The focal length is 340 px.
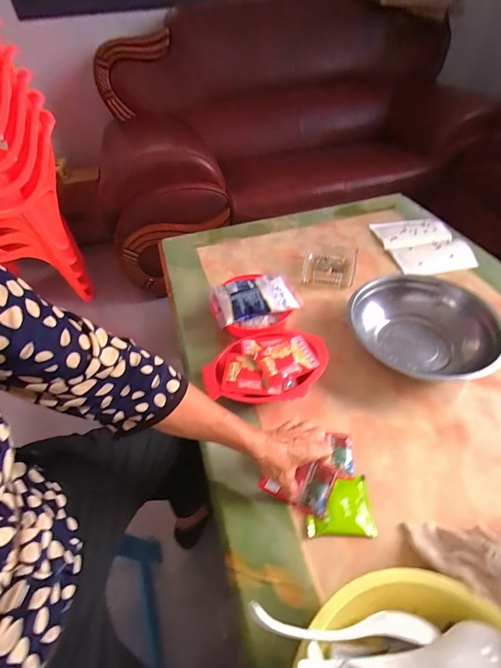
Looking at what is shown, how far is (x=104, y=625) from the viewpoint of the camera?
372 mm

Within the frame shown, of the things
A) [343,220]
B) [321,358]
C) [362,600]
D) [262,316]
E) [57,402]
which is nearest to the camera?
[57,402]

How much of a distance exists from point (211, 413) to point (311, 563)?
0.758 ft

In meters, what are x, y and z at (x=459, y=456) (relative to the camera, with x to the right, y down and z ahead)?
(0.314, 0.185, 0.508)

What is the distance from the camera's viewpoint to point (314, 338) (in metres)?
0.622

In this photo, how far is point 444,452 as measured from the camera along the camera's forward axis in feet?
1.685

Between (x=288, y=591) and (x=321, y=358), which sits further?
(x=321, y=358)

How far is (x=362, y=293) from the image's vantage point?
2.239 feet

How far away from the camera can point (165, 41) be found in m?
1.633

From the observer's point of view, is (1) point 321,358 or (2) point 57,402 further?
(1) point 321,358

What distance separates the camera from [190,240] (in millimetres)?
1013

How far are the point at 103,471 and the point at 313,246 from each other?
0.704 metres

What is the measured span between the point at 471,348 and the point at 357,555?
1.281 feet

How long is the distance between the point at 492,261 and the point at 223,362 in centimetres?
71.5

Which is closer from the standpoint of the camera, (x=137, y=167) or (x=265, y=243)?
(x=265, y=243)

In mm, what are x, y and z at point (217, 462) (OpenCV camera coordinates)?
(-49, 193, 509)

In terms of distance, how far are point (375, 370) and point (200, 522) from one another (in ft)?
1.885

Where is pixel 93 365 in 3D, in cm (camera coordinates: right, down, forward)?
(-14.1, 2.8, 30.3)

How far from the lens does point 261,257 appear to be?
3.021 ft

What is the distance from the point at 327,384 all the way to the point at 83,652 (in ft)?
1.513

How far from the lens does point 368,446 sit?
1.719ft

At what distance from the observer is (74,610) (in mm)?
361

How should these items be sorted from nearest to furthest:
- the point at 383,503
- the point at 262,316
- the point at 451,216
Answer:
the point at 383,503 → the point at 262,316 → the point at 451,216
